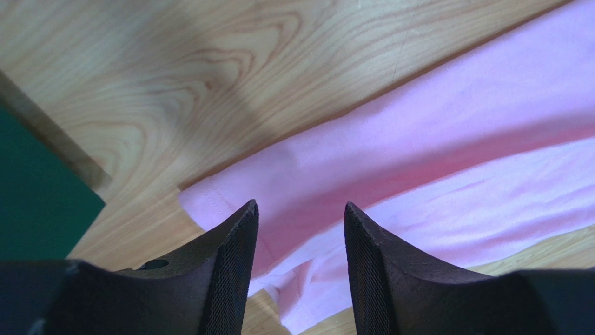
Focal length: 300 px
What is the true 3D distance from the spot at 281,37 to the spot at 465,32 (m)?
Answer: 0.101 m.
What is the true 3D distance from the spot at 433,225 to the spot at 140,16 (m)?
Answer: 0.236 m.
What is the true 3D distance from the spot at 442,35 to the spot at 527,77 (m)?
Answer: 0.068 m.
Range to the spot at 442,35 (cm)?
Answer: 16.2 cm.
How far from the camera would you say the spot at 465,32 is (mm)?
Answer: 163 mm.
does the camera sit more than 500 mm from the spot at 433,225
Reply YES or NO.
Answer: NO.
